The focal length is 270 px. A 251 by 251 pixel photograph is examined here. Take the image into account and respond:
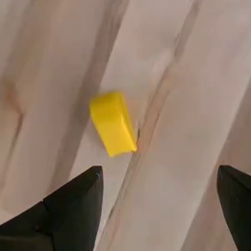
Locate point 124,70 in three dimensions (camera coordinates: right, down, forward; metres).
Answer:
(0.000, -0.036, 0.175)

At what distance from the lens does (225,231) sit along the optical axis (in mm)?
167

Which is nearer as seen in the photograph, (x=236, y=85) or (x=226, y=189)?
(x=226, y=189)

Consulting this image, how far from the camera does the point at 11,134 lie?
0.19 metres

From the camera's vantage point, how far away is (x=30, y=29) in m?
0.19

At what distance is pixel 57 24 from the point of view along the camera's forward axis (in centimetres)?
18.3

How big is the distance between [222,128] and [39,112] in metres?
0.12

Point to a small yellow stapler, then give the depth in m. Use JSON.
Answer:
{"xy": [113, 124], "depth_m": 0.162}

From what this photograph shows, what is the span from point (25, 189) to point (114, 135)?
3.21 inches

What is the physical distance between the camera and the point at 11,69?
191mm

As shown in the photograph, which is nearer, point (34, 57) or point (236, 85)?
point (236, 85)

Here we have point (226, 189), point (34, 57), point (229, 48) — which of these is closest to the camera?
point (226, 189)

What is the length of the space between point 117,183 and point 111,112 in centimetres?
5.1

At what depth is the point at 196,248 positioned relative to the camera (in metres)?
0.17

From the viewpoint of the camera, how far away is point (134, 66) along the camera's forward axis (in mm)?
174

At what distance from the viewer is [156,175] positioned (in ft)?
0.57

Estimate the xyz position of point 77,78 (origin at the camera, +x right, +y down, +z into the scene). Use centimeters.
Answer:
(-3.2, -3.1, 18.2)

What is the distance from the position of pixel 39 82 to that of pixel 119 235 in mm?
119
